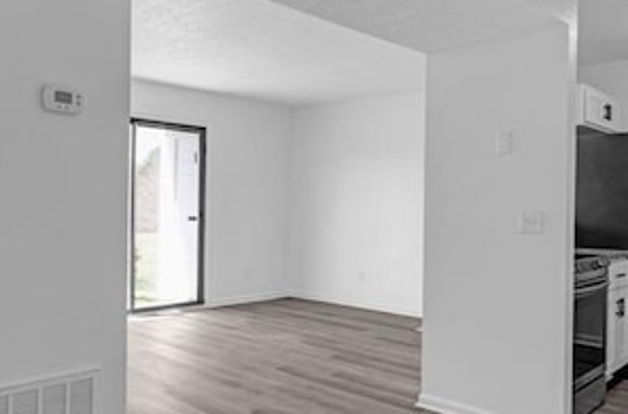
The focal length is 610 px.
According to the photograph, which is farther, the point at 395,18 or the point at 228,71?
the point at 228,71

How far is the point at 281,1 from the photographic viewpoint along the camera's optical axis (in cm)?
275

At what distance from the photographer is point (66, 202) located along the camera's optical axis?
83.3 inches

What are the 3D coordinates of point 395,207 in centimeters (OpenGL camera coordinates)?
(93, -1, -711)

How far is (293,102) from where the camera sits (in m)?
7.71

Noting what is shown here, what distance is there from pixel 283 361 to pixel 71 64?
9.97ft

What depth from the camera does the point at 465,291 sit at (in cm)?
348

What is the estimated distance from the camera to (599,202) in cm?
449

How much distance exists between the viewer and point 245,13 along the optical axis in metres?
4.03

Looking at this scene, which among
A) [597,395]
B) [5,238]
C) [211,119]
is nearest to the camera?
[5,238]

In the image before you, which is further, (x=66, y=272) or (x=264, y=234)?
(x=264, y=234)

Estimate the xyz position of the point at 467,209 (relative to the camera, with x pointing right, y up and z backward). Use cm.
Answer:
(86, -2, -348)

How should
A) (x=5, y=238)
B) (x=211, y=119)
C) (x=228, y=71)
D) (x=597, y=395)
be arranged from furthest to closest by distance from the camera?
(x=211, y=119)
(x=228, y=71)
(x=597, y=395)
(x=5, y=238)

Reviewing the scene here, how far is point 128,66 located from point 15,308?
3.23 feet

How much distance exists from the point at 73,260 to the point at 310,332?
3815mm

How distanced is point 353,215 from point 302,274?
1132 millimetres

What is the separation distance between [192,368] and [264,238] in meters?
3.53

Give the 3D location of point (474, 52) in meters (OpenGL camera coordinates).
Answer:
(0.89, 0.86, -3.46)

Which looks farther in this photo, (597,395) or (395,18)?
(597,395)

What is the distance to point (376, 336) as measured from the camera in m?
5.61

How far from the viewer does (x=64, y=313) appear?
6.95ft

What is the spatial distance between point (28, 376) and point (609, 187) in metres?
3.95

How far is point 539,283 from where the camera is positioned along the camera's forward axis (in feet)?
10.4
